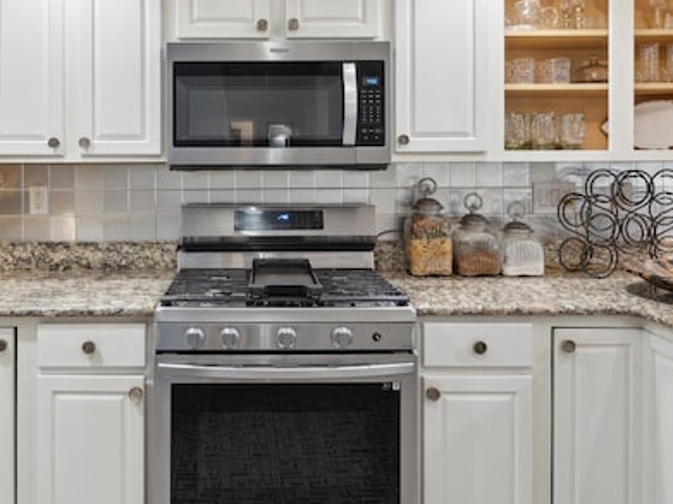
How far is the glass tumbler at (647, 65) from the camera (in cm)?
219.5
